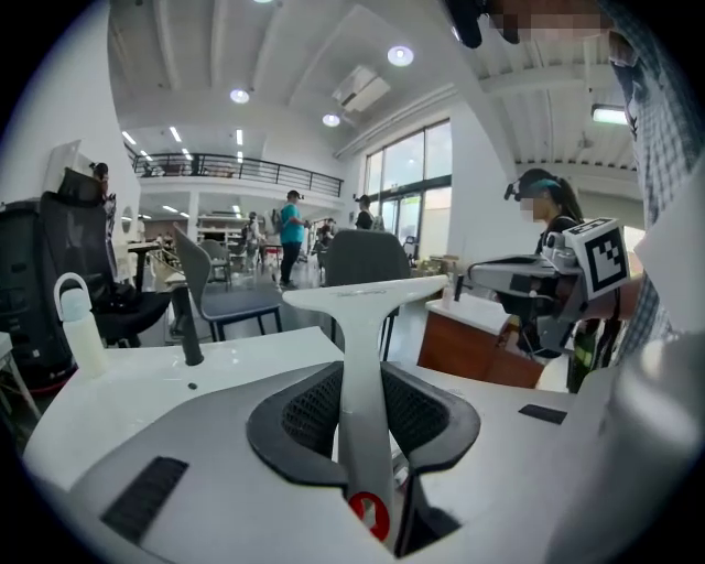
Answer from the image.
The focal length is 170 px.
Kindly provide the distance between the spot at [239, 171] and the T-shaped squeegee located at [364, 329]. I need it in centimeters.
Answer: 617.0 centimeters
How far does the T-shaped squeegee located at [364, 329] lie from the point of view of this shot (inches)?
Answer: 4.1 inches
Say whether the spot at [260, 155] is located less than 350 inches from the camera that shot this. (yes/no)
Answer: yes
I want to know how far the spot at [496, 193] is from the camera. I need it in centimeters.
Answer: 218.1 centimeters
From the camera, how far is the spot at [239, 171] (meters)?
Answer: 3.899 meters
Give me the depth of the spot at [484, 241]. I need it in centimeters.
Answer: 247.3 centimeters
